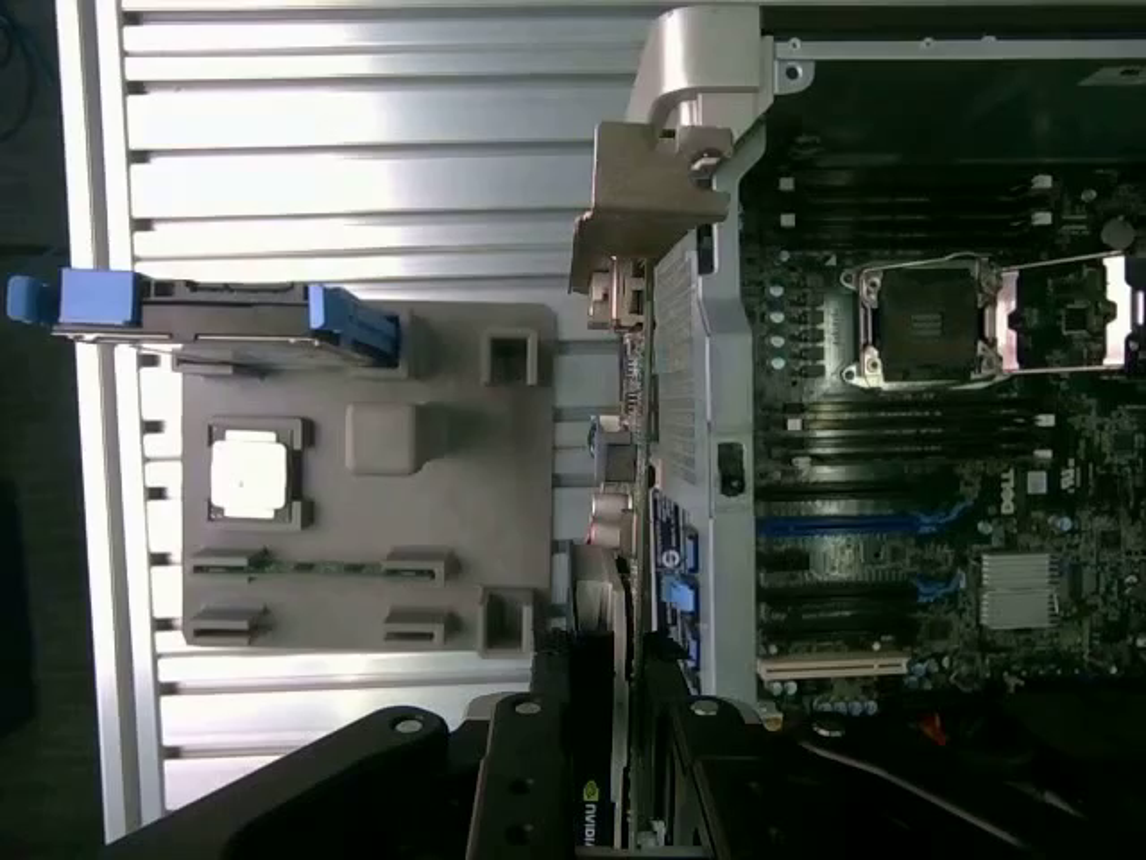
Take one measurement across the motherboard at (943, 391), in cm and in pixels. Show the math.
True size ≈ 30.8 cm
Edge pixels: (943, 171), (943, 694)
Size in pixels = 694 − 171 = 523 px
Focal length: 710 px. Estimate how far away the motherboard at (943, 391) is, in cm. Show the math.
Distance from the camera = focal length × true size ÷ size in pixels = 710 × 30.8 ÷ 523 = 41.8 cm
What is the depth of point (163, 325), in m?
0.265
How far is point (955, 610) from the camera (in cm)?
41.8
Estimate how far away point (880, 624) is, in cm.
41.6
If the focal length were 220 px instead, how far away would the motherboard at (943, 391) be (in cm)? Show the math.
Distance from the camera = focal length × true size ÷ size in pixels = 220 × 30.8 ÷ 523 = 13.0 cm
